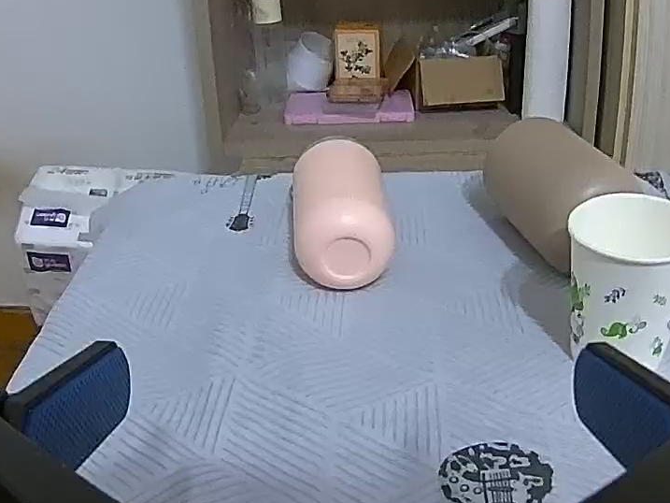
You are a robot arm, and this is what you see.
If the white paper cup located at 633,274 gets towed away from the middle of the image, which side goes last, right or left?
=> left
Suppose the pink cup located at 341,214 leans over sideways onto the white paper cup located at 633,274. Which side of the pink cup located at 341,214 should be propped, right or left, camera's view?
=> right
